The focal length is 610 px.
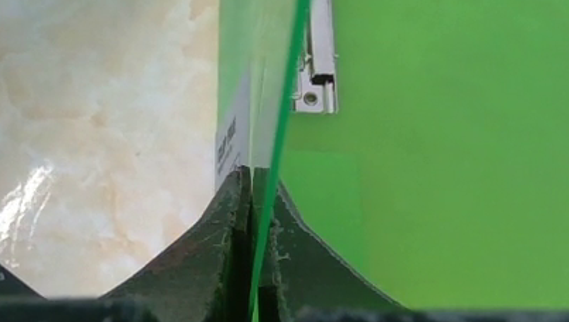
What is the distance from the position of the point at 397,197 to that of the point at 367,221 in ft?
0.06

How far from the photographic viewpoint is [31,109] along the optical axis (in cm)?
26.0

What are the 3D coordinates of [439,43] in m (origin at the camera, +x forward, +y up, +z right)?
(0.294, 0.057, 0.075)

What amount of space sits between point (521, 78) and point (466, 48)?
3.0 centimetres

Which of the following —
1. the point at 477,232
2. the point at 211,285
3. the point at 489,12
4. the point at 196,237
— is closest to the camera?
the point at 211,285

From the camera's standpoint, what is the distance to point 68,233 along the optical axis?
247 millimetres

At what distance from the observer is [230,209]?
0.12 m

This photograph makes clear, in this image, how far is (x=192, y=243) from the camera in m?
0.10

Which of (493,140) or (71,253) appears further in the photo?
(493,140)

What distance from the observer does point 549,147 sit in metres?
0.28

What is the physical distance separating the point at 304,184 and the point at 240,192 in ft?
0.45

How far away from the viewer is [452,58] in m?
0.29

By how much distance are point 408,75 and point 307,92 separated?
1.97 inches

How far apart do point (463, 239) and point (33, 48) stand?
0.21 meters

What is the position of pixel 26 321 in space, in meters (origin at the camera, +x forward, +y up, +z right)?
(0.034, -0.009, -0.014)

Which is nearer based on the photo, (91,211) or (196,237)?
(196,237)

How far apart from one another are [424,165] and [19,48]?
0.19 m

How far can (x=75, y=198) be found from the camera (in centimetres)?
25.1

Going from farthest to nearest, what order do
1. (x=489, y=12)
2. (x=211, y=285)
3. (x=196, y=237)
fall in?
1. (x=489, y=12)
2. (x=196, y=237)
3. (x=211, y=285)

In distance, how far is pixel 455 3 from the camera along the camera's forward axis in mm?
302

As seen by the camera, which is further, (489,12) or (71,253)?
(489,12)

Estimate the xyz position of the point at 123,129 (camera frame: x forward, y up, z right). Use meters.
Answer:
(0.262, 0.014, -0.070)

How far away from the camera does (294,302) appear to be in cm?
7.6
